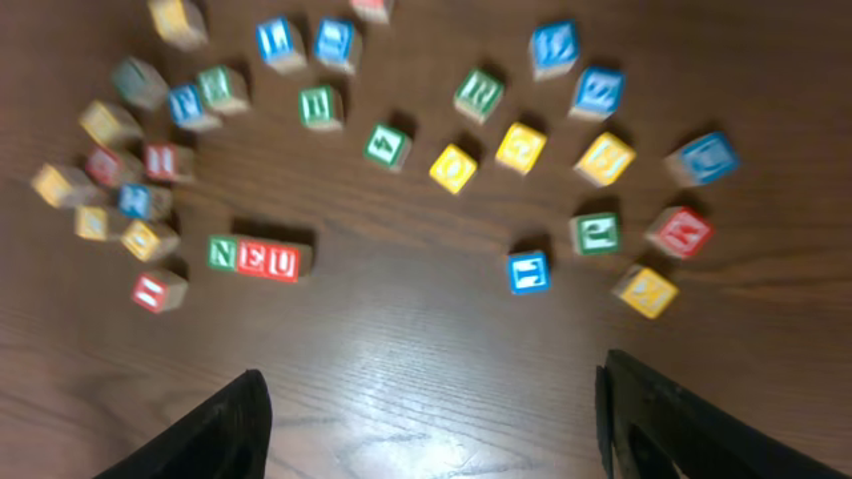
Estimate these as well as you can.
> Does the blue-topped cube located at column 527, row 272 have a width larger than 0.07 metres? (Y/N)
N
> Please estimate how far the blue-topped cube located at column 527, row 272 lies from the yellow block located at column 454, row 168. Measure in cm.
I'd say 10.4 centimetres.
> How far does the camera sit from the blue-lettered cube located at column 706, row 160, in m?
Around 0.324 metres.
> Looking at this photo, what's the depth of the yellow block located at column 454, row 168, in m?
I'd estimate 0.359 metres.
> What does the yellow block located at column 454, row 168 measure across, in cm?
Something like 2.9 centimetres.
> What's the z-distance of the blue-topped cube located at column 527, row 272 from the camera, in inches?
It's roughly 13.9 inches from the lens.
